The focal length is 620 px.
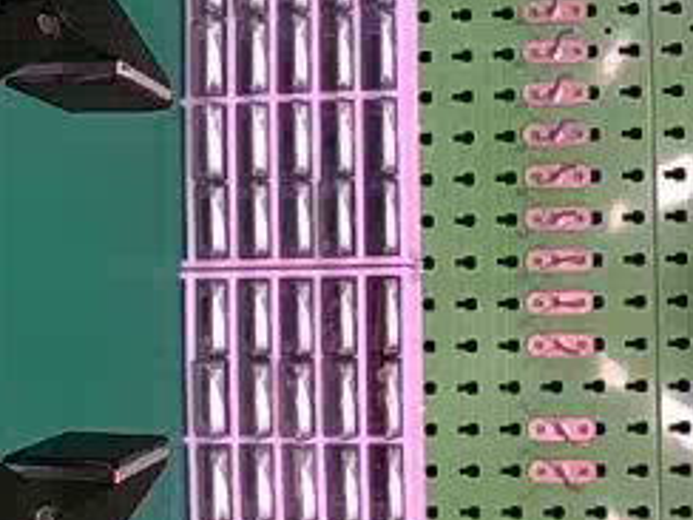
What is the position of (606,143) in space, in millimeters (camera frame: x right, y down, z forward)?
(310, -140, 698)

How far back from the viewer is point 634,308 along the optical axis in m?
0.683

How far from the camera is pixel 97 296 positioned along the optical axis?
504mm

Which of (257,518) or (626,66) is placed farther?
(626,66)

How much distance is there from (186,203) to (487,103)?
0.364 metres

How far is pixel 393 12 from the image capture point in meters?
0.595

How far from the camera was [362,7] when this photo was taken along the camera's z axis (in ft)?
1.985

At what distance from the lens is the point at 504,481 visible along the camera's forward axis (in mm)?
708

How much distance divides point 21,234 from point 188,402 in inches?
10.18

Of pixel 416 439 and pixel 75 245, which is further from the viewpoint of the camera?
pixel 416 439

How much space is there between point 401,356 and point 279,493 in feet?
0.583

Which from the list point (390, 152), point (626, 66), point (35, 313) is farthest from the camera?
point (626, 66)

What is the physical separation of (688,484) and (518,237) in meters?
0.355

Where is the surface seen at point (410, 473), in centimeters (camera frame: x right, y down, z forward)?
(6.5, 21.3, 60.6)

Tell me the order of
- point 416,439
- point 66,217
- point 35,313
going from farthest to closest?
1. point 416,439
2. point 66,217
3. point 35,313

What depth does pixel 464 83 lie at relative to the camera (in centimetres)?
73.7

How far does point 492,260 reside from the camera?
28.46 inches

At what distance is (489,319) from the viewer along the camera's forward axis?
721 mm

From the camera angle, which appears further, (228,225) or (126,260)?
(228,225)

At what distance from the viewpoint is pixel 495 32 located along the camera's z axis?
0.731 metres

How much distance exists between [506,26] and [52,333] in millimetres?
585

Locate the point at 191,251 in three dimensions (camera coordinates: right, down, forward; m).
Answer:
(-0.150, -0.008, 0.638)

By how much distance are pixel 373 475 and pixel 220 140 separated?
0.360 meters
